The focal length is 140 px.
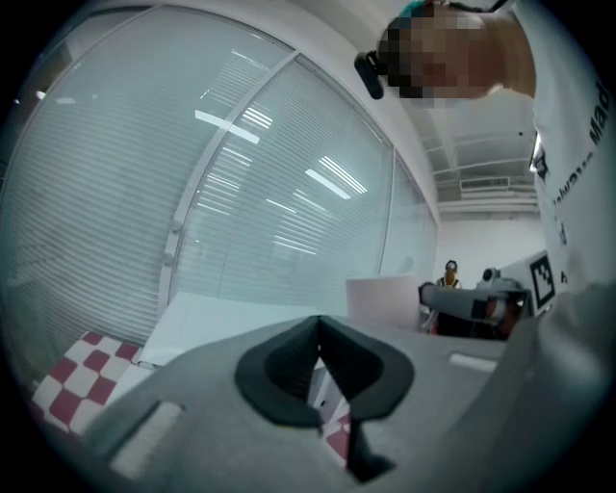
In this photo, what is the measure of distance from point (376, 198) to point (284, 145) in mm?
793

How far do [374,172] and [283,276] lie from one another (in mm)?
1050

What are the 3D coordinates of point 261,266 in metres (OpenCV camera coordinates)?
(-0.203, 0.087, 0.578)

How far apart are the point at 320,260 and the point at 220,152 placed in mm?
663

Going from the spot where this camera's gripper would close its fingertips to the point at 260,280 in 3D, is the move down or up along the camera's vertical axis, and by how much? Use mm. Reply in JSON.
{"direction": "down", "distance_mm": 94}

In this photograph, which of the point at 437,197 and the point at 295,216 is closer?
the point at 295,216

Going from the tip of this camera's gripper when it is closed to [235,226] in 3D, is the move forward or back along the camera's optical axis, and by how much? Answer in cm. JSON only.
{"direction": "forward", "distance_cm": 40.4}

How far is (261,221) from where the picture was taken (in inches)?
22.48

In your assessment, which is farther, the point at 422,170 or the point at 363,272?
the point at 422,170

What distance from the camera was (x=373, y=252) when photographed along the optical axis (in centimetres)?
105.0

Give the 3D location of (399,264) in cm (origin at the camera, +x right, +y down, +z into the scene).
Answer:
(88.7, 19.0, 130.7)

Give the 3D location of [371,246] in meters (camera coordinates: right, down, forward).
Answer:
(0.445, 0.013, 1.025)

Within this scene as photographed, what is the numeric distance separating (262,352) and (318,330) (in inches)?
2.10

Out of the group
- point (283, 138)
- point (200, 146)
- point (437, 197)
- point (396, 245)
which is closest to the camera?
point (200, 146)

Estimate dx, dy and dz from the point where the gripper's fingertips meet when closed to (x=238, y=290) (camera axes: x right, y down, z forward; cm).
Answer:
(-29.2, 12.4, 41.3)

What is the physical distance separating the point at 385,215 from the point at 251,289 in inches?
44.79

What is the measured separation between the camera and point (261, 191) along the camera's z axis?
564mm

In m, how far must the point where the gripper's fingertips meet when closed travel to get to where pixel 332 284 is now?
0.73

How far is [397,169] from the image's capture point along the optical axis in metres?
1.29

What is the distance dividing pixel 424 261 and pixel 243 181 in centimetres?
251.0

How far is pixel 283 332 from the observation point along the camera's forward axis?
7.6 cm

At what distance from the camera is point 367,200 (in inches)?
38.64

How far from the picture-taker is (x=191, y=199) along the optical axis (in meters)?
0.41

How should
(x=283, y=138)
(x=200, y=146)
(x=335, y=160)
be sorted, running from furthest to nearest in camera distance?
(x=335, y=160), (x=283, y=138), (x=200, y=146)

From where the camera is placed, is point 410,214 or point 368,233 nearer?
point 368,233

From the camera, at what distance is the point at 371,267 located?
103.6 cm

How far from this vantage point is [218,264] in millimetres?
481
